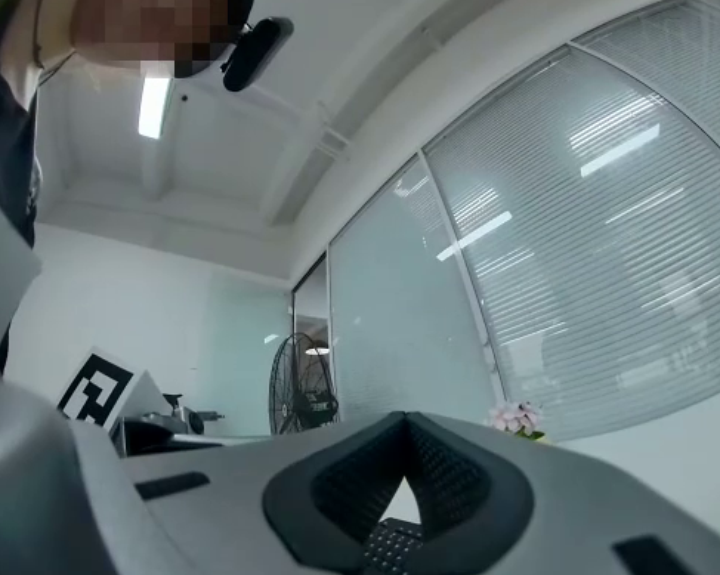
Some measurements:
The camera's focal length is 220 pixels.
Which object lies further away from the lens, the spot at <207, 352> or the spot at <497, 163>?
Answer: the spot at <207, 352>
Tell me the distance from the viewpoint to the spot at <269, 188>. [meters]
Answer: 2.36 m
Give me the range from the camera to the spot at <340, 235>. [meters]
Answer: 1.72 m
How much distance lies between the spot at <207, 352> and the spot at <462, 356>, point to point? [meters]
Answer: 2.13 m
